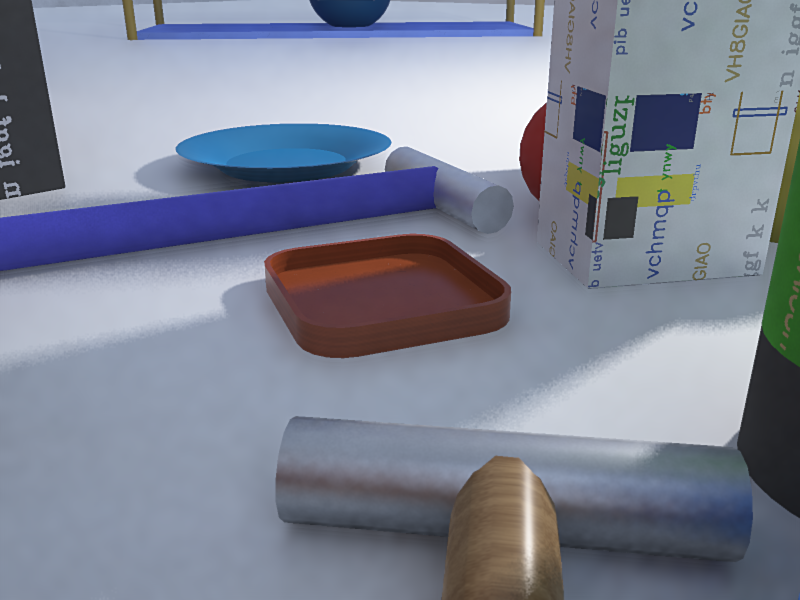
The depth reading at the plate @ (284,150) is 23.1 inches.
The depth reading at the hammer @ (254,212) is 15.5 inches.
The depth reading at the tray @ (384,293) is 12.9 inches.
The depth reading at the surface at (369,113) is 30.0 inches.
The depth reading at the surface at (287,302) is 11.7 inches.
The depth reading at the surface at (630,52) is 11.8 inches.
